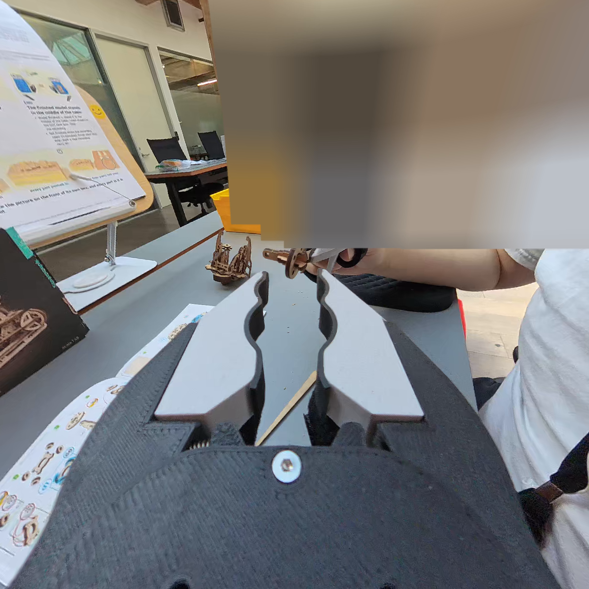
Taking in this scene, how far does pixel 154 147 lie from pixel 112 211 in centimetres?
293.9

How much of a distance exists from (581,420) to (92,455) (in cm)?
27.1

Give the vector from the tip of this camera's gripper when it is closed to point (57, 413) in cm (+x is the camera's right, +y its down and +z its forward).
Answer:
(-25.8, 14.4, 11.7)

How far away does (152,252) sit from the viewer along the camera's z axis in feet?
2.131

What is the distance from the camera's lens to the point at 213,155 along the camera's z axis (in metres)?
3.675

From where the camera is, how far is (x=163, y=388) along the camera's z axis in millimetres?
70

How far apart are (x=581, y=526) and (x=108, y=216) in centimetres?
66.1

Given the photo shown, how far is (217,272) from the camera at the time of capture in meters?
0.454

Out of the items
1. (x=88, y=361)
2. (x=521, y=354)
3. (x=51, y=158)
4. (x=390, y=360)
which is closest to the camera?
(x=390, y=360)

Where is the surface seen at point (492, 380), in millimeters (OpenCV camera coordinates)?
(342, 148, 426)

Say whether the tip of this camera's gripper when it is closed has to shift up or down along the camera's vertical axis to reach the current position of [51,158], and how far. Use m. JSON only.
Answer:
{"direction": "up", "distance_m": 0.209}

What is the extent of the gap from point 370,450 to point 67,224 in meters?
0.536

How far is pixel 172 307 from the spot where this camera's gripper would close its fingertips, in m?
0.341

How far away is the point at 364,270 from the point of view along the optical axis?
30.8 centimetres

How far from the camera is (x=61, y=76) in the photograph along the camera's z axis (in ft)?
1.411

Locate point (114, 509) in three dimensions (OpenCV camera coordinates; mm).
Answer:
(-32, 39, 45)

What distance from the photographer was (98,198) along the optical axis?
0.448m

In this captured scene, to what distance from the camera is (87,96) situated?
1.508 ft

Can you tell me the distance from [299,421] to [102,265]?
23.91 inches

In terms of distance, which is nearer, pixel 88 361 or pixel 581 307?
pixel 581 307

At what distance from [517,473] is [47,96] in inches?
31.11

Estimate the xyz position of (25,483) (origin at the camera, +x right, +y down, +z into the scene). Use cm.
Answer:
(-22.5, 15.8, 20.7)

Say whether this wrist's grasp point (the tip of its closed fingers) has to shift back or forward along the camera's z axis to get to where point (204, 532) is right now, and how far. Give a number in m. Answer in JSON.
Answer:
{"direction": "back", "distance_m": 0.111}

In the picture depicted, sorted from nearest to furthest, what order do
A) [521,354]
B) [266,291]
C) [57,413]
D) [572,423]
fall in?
[266,291] → [572,423] → [521,354] → [57,413]

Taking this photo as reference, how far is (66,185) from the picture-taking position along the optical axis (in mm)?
414

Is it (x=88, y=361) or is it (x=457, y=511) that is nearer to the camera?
(x=457, y=511)

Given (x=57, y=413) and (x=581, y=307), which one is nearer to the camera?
(x=581, y=307)
